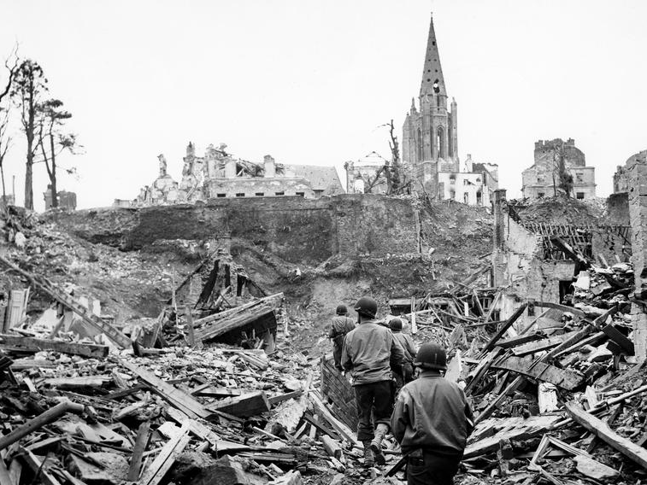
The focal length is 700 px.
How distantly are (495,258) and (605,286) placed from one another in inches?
534

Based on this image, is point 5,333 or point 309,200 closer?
point 5,333

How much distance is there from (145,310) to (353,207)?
1281 centimetres

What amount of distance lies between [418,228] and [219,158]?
16051 mm

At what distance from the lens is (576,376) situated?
27.5 ft

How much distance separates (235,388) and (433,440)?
208 inches

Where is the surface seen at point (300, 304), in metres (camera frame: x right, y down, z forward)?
(-1.10, 2.95, 33.42)

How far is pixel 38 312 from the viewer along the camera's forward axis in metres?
22.0

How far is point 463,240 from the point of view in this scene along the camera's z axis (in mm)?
39294

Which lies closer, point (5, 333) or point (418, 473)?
point (418, 473)

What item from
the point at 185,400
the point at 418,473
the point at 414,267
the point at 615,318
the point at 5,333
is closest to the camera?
the point at 418,473

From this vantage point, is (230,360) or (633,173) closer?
(633,173)

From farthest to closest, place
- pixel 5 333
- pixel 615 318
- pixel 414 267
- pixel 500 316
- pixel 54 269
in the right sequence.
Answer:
pixel 414 267
pixel 54 269
pixel 500 316
pixel 5 333
pixel 615 318

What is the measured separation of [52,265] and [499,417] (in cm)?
2528

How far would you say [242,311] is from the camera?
60.7 feet

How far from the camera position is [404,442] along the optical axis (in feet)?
17.1

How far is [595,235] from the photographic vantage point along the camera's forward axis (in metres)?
22.8

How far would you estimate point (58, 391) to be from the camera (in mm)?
7464

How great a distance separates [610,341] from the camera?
8.90m

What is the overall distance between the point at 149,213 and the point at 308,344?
12.5m

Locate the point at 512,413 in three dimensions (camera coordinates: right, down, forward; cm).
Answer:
(226, 205, 849)

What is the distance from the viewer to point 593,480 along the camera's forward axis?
5.95 metres

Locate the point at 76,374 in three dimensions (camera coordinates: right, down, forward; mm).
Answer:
(-3050, 1631, 8571)
